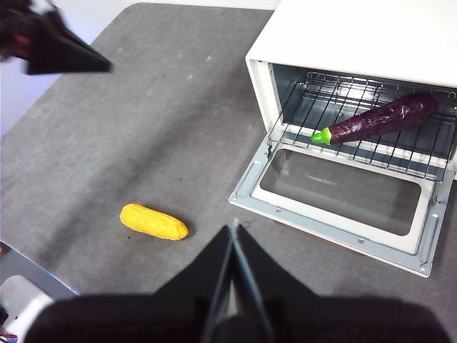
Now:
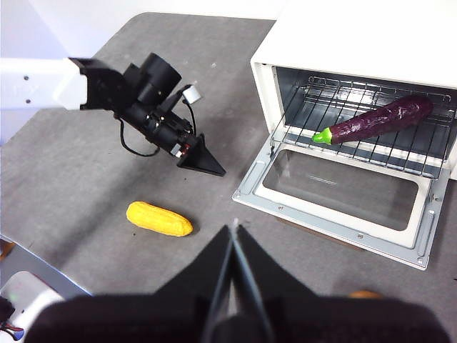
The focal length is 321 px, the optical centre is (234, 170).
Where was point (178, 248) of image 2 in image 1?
[174, 252]
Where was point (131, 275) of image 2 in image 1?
[125, 280]
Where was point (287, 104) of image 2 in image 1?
[285, 101]
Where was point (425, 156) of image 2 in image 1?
[429, 157]
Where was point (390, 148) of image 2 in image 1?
[393, 148]
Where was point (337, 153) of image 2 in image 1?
[337, 153]
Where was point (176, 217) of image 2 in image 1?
[170, 220]
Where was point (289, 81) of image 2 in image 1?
[287, 76]
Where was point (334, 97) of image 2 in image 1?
[334, 93]
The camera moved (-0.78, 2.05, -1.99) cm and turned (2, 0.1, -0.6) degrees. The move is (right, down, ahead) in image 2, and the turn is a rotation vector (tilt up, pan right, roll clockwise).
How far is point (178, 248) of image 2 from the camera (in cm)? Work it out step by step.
Match in image 1: (174, 252)
Lens distortion: small
Without the rotation = (174, 252) rotated by (-2, -0.1, 0.6) degrees = (172, 263)
Disparity in y = 263 - 248 = 15 px
Pixels from centre = 263 - 170 = 93 px
Depth = (focal length * move down - pixels from centre * move ahead) / disparity = (321 * 2.05 - 93 * (-1.99)) / 15 = (658.05 - (-185.07)) / 15 = 843.12 / 15 = 56.2 cm
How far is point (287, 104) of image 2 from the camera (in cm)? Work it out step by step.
Match in image 1: (285, 101)
Lens distortion: small
Without the rotation = (285, 101) rotated by (-2, -0.1, 0.6) degrees = (285, 113)
Disparity in y = 113 - 104 = 9 px, too small to triangulate
Estimated depth ≈ 56.6 cm
